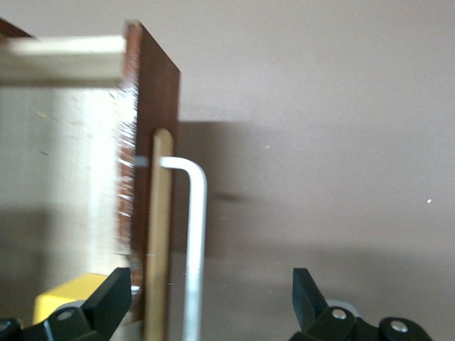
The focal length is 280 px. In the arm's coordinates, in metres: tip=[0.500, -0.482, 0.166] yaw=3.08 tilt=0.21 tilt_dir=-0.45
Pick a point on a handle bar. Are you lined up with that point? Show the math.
Handle bar: pixel (193, 241)
Going straight down, the gripper lands at: (249, 222)
Error right in the picture ≈ -0.022 m
Error up in the picture ≈ 0.014 m, ignoring height (the point only appears below the landing spot because of the viewpoint)
Picture right, in the arm's axes = (cos(yaw), sin(yaw)) = (cos(3.08), sin(3.08)) = (-0.998, 0.062)
Picture up, in the arm's axes = (-sin(yaw), cos(yaw)) = (-0.062, -0.998)
Move = error right × picture right + error up × picture up = -0.022 × (-0.998, 0.062) + 0.014 × (-0.062, -0.998) = (0.021, -0.015) m
Target = tip + move = (0.500, -0.482) + (0.021, -0.015) = (0.521, -0.497) m
Distance to move = √(0.021² + (-0.015)²) = 0.026 m
Lined up (within 0.02 m)? 0.026 ≥ 0.02, so no
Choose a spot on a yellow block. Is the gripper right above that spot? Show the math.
Yellow block: pixel (67, 295)
Going straight down, the gripper lands at: (249, 222)
Error right in the picture ≈ -0.113 m
Error up in the picture ≈ -0.025 m
Picture right, in the arm's axes = (cos(yaw), sin(yaw)) = (cos(3.08), sin(3.08)) = (-0.998, 0.062)
Picture up, in the arm's axes = (-sin(yaw), cos(yaw)) = (-0.062, -0.998)
Move = error right × picture right + error up × picture up = -0.113 × (-0.998, 0.062) + (-0.025) × (-0.062, -0.998) = (0.114, 0.018) m
Target = tip + move = (0.500, -0.482) + (0.114, 0.018) = (0.614, -0.464) m
Distance to move = √(0.114² + 0.018²) = 0.115 m
Lined up (within 0.02 m)? 0.115 ≥ 0.02, so no
